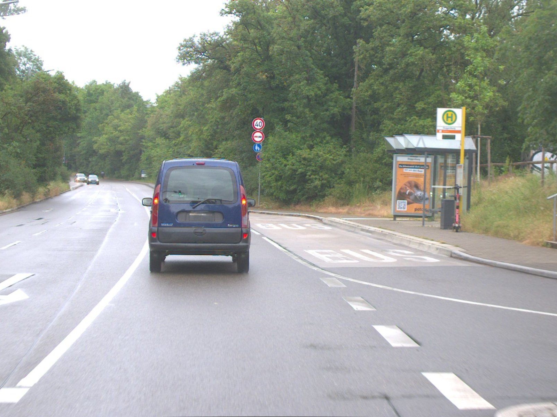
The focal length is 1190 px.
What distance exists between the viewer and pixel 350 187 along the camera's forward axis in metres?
52.0

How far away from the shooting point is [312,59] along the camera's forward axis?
5485 centimetres

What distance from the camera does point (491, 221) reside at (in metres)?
32.1

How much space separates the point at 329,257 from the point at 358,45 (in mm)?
37120

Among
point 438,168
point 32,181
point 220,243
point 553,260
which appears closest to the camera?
point 220,243

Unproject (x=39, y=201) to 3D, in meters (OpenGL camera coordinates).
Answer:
(-12.24, 0.37, -60.91)

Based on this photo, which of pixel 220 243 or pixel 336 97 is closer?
pixel 220 243

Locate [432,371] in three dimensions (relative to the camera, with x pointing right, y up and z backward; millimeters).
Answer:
(1217, -1290, -9478)

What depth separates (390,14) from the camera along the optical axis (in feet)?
172

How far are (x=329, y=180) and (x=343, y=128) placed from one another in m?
3.99

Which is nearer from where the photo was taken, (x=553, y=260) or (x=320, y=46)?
(x=553, y=260)

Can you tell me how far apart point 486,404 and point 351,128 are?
5160cm

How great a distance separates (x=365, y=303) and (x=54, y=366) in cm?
564

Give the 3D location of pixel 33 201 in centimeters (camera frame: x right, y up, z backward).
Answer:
(-1210, 36, -5864)

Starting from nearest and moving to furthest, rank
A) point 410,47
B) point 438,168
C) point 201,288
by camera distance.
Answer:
point 201,288 → point 438,168 → point 410,47

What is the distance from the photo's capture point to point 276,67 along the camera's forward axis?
58586 mm

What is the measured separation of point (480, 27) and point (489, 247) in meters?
27.8

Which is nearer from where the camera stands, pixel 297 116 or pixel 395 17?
pixel 395 17

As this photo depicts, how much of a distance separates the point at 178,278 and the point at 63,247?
23.4 feet

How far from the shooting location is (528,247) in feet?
79.5

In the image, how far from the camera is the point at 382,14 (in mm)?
53026

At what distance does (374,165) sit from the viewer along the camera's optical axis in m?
52.0

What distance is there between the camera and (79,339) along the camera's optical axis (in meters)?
11.1
